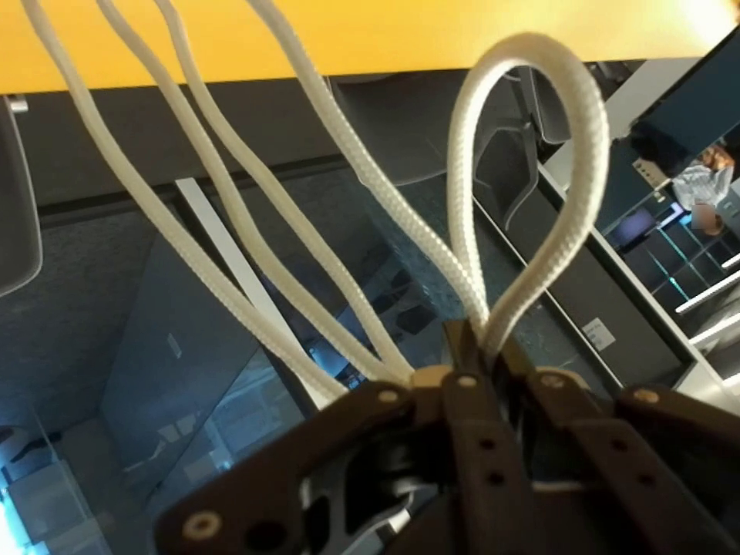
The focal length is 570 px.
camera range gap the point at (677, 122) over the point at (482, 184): 1.61 m
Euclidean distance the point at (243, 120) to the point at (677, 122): 3.05 m
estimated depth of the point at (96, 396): 3.88 m
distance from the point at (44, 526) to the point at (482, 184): 3.72 m
